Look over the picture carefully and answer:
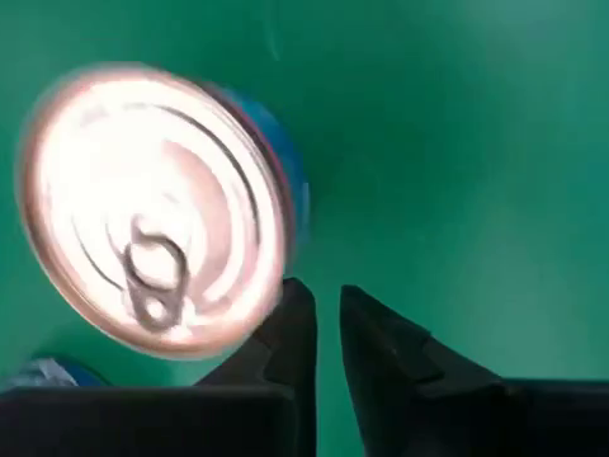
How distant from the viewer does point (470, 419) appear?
1.76 inches

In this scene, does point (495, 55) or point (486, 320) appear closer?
point (495, 55)

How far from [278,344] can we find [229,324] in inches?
2.09

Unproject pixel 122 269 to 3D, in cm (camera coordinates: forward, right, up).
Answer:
(12.2, -5.5, -1.2)

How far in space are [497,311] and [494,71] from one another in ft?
0.262

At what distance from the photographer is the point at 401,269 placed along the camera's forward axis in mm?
151

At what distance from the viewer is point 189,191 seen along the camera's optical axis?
0.112m

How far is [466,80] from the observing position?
0.128m

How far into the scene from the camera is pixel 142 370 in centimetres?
20.0

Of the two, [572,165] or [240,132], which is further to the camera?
[572,165]

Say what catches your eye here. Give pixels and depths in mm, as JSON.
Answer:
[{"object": "gold-topped can", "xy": [157, 208], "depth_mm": 115}]

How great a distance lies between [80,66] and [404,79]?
0.401ft

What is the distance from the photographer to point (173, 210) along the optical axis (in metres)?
0.114

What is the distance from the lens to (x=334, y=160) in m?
0.145

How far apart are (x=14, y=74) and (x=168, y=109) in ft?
0.351

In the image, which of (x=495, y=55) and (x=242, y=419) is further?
(x=495, y=55)

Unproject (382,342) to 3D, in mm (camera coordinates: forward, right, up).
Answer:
(73, 14, -20)

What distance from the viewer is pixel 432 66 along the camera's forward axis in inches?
5.08
